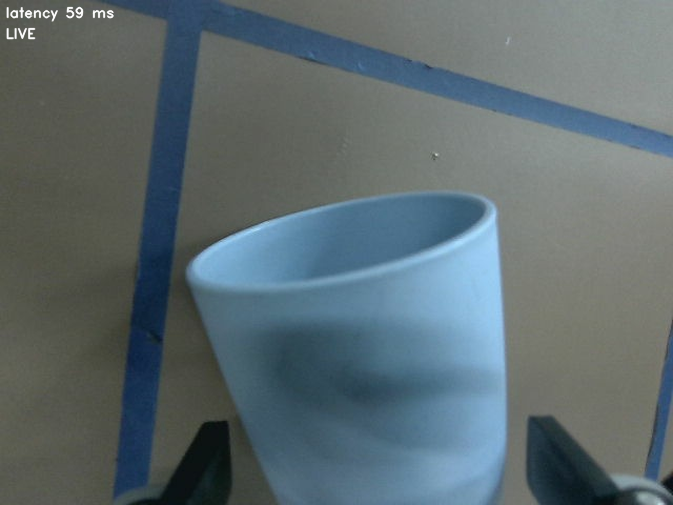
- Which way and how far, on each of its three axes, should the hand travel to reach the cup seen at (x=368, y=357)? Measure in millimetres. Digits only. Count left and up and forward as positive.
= [+4, +33, -26]
